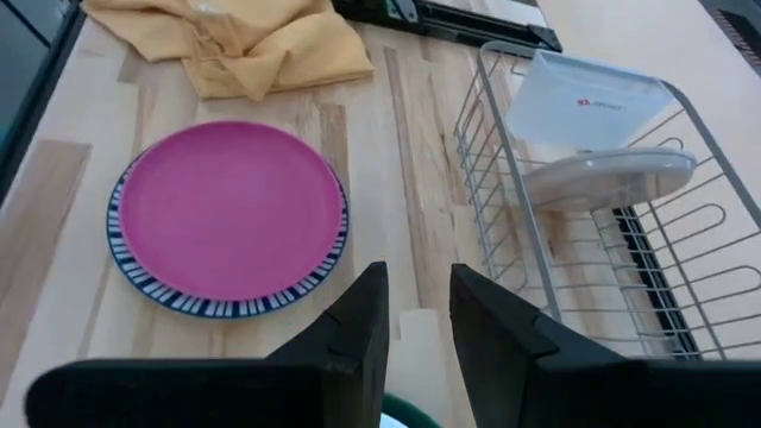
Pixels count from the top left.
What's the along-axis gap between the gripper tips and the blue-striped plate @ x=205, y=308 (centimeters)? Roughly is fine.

~17 centimetres

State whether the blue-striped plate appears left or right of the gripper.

left

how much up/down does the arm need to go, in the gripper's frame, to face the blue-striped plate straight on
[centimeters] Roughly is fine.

down 13 centimetres

